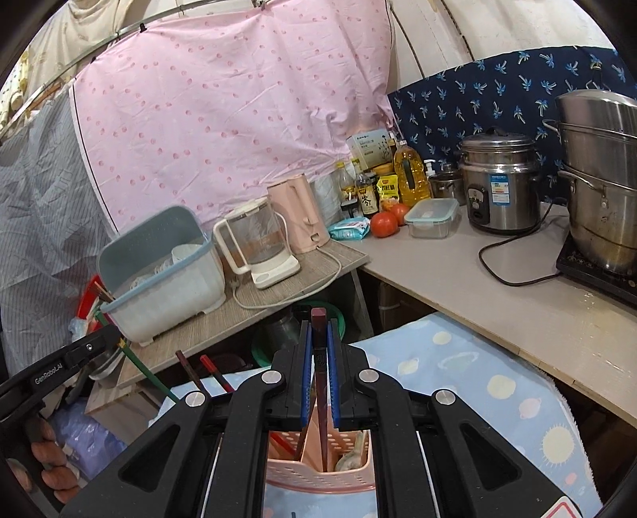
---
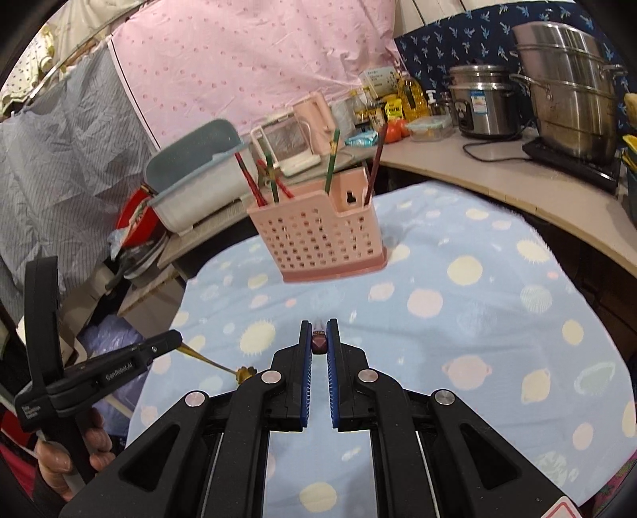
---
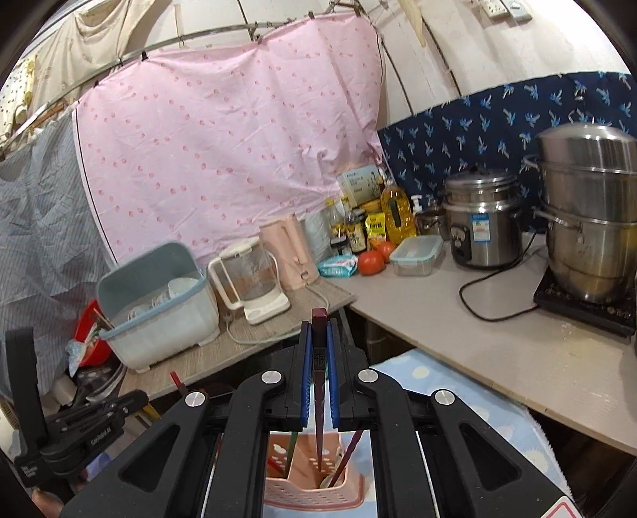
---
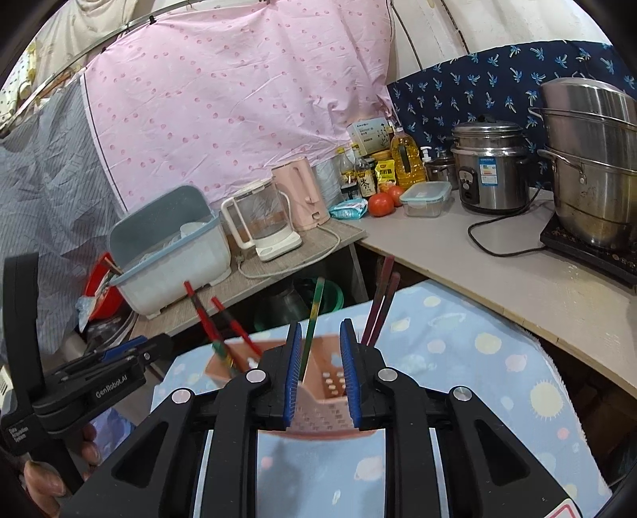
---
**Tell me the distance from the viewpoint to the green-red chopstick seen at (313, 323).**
approx. 9.7 inches

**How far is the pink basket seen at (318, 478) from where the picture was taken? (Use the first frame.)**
approx. 7.4 inches

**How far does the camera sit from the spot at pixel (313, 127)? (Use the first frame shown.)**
approx. 34.8 inches

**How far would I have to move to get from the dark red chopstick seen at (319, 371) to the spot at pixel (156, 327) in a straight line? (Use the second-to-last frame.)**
approx. 25.5 inches

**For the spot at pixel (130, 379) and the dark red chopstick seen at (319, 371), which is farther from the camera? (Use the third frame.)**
the spot at pixel (130, 379)

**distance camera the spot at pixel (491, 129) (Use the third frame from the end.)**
approx. 21.6 inches

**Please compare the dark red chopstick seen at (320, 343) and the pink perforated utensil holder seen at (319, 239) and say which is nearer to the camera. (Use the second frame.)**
the dark red chopstick

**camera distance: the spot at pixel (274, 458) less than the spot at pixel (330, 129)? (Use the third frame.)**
yep

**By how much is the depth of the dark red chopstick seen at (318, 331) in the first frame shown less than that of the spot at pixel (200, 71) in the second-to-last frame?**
21.5 inches

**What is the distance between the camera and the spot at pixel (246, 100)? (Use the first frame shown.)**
approx. 28.5 inches

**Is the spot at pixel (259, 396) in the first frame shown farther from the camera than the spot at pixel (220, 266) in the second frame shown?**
nope

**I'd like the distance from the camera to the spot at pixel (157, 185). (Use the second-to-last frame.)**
approx. 28.0 inches

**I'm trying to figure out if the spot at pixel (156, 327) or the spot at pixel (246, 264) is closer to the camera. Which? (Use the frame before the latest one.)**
the spot at pixel (156, 327)

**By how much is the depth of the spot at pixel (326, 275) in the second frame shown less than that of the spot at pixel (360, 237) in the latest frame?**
11.7 inches

